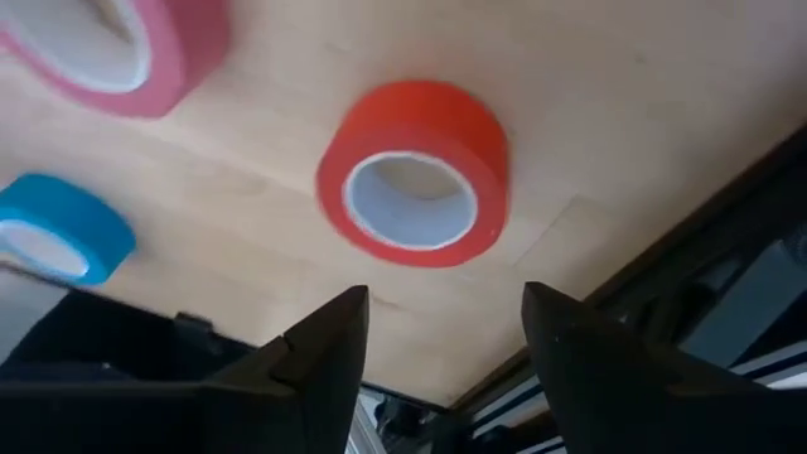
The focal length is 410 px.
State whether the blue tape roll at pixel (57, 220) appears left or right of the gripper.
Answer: The answer is left.
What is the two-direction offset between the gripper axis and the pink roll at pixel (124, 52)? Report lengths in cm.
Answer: The alignment correction needed for the pink roll at pixel (124, 52) in the end effector's frame is 9.4 centimeters left and 6.3 centimeters up.
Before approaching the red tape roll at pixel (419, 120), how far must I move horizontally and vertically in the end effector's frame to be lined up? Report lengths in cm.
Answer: Move the gripper 0.7 centimeters left and 4.5 centimeters up.
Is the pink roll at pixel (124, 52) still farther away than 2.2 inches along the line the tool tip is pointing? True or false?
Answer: False.
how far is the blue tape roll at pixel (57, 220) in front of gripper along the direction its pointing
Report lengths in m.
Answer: About 0.086 meters.
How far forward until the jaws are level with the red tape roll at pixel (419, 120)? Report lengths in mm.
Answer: Around 17 millimeters to go.
